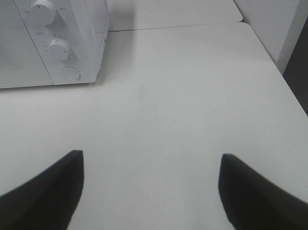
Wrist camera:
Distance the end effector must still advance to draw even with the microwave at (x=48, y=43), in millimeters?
373
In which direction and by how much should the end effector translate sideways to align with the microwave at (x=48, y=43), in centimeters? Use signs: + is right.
-19.1
